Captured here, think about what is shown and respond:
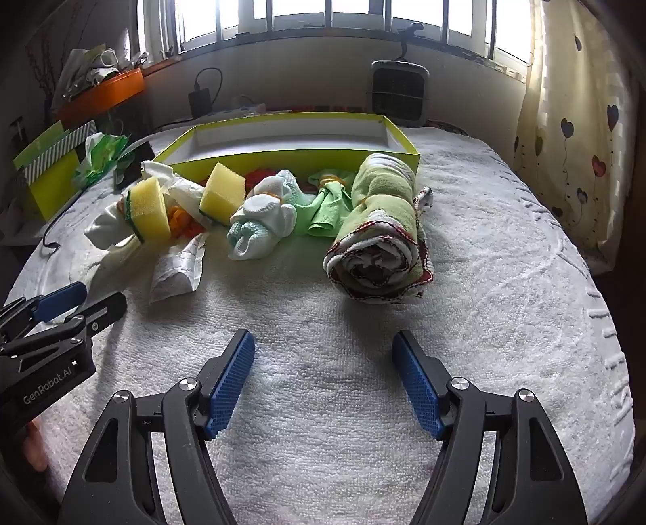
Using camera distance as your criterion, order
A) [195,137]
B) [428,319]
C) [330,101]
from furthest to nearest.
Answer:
[330,101], [195,137], [428,319]

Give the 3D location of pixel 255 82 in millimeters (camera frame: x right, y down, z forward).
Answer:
(-162, -469, 471)

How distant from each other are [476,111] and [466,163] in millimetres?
368

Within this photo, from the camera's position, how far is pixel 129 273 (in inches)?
6.02

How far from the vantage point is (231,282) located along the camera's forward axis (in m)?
0.15

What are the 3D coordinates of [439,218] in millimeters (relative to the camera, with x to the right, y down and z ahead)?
(98, -44, 187)

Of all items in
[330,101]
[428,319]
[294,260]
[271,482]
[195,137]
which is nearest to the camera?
[271,482]

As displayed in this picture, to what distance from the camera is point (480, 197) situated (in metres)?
0.22

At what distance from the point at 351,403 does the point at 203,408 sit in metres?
0.06

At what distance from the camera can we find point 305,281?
0.481ft

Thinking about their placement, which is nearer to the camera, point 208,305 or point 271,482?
point 271,482

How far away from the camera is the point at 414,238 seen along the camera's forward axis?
0.11m

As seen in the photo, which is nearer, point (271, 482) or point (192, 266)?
point (271, 482)

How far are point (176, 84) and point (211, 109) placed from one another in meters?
0.19

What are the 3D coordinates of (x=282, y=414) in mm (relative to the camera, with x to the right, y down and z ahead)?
(-17, 64, 97)

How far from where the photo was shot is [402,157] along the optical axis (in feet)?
0.64

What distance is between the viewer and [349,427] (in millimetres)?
93

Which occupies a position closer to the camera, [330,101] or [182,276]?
[182,276]

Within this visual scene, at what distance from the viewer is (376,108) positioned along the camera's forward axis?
38.3 cm

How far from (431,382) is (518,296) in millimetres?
118

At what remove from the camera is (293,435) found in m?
0.09

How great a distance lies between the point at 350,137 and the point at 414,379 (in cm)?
30.6

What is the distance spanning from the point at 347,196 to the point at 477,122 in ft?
1.93
